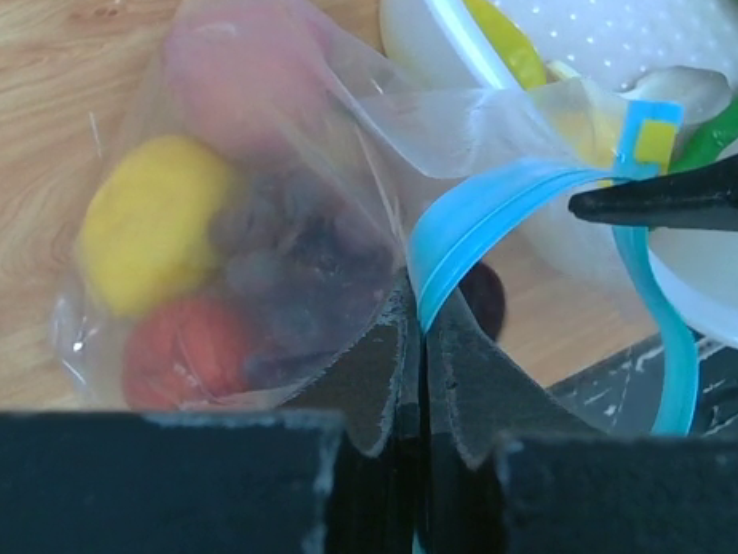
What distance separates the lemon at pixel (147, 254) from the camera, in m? 0.29 metres
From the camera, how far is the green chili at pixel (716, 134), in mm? 420 millimetres
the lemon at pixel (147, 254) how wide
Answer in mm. 80 millimetres
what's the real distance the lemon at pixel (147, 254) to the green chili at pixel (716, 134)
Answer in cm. 33 centimetres
